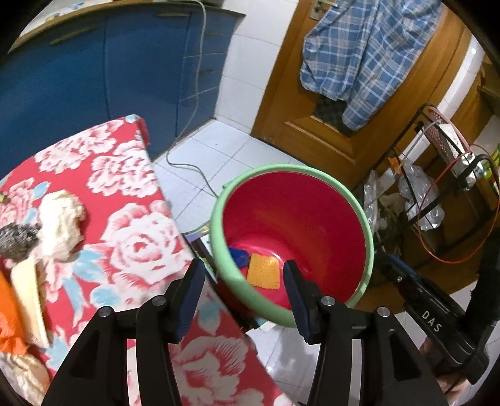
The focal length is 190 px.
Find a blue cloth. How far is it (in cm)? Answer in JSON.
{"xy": [238, 256], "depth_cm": 41.6}
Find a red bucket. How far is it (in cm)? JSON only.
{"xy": [312, 225], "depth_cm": 37.7}
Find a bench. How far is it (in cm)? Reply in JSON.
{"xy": [131, 174], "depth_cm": 20.2}
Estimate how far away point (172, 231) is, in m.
0.179
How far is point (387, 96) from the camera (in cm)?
58.6
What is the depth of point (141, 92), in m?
0.550
